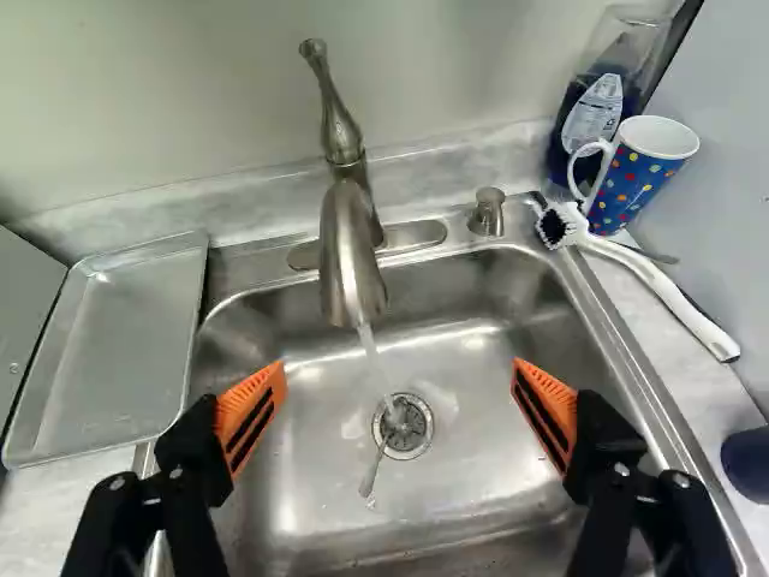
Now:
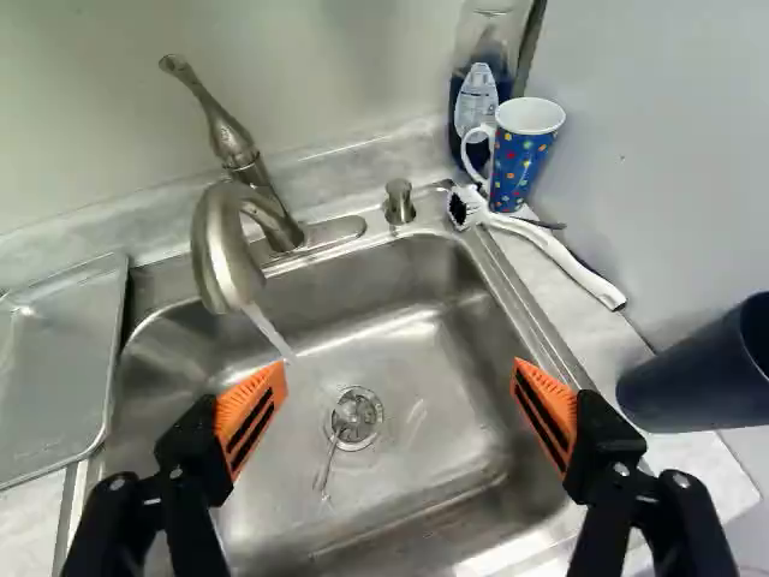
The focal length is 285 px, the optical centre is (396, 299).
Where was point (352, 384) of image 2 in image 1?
[405, 390]
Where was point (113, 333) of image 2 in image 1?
[193, 312]
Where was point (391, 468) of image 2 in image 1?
[439, 485]
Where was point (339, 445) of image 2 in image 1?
[386, 451]
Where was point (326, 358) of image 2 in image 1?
[380, 360]
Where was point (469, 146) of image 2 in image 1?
[577, 160]
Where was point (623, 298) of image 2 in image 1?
[736, 350]
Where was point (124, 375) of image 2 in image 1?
[197, 355]
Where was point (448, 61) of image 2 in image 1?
[570, 67]
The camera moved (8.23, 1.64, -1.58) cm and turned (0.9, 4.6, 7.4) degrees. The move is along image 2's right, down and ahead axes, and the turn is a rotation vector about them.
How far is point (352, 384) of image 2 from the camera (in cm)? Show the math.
Same point in image 1: (405, 390)
Lens distortion: small
With the camera's turn undone = (405, 390) rotated by (-0.9, -4.6, -7.4) degrees = (394, 394)
Parallax in x = 394 − 352 = 42 px
Pixels from centre = 394 − 396 = -2 px
Depth = (focal length × move right − pixels from centre × move ahead) ÷ parallax = (285 × 8.23 − (-2) × (-1.58)) ÷ 42 = (2345.55 − 3.16) ÷ 42 = 2342.39 ÷ 42 = 55.8 cm
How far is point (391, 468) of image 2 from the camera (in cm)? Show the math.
Same point in image 1: (439, 485)
Lens distortion: small
With the camera's turn undone = (439, 485) rotated by (-0.9, -4.6, -7.4) degrees = (440, 483)
Parallax in x = 440 − 391 = 49 px
Pixels from centre = 440 − 396 = 44 px
Depth = (focal length × move right − pixels from centre × move ahead) ÷ parallax = (285 × 8.23 − 44 × (-1.58)) ÷ 49 = (2345.55 − (-69.52)) ÷ 49 = 2415.07 ÷ 49 = 49.3 cm
